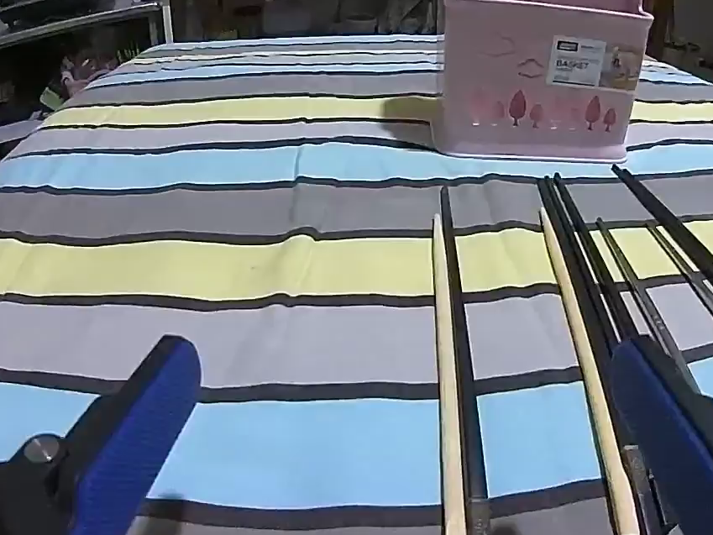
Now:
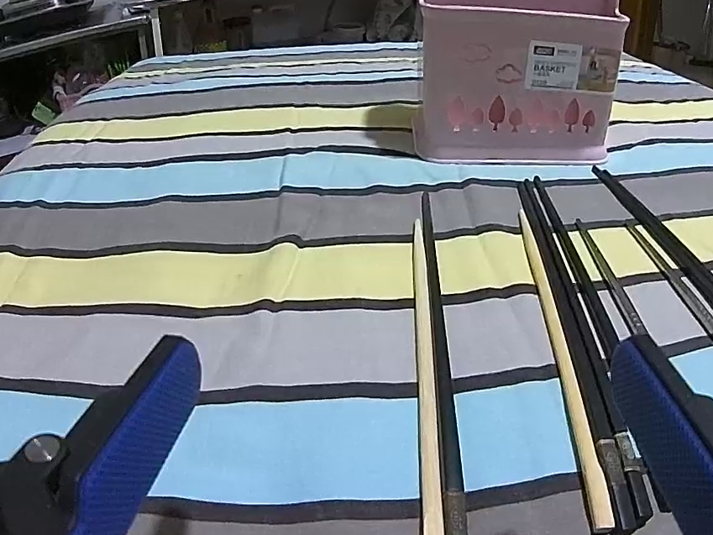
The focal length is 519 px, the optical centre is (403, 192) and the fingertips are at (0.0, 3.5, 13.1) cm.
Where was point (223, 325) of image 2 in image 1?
[236, 319]
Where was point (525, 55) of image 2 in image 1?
[548, 50]
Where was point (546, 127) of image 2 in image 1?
[566, 124]
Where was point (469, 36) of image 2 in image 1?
[492, 29]
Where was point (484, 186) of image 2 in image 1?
[505, 182]
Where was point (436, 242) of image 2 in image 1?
[456, 238]
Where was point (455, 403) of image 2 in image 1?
[478, 405]
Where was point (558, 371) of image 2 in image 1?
[582, 374]
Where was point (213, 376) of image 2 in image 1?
[225, 373]
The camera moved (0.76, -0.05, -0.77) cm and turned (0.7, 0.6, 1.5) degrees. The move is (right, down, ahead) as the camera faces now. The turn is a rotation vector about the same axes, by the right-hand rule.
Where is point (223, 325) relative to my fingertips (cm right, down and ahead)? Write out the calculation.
In image 1: (236, 319)
Lens distortion: too large to triangulate
Estimated depth ≈ 21.8 cm
Right of the camera ≈ -8.1 cm
Down from the camera ≈ 6.0 cm
Offset = (right, down, depth) - fingertips = (-8.1, 6.0, 21.8) - (0.0, 3.5, 13.1) = (-8.1, 2.5, 8.7) cm
Would closing now pinch that exact spot? no
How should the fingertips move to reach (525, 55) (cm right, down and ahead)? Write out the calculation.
In image 1: (548, 50)
Lens distortion: too large to triangulate
Estimated depth ≈ 33.1 cm
Right of the camera ≈ 8.1 cm
Down from the camera ≈ -9.1 cm
Offset = (right, down, depth) - fingertips = (8.1, -9.1, 33.1) - (0.0, 3.5, 13.1) = (8.1, -12.6, 20.0) cm
Would closing now pinch that exact spot? no
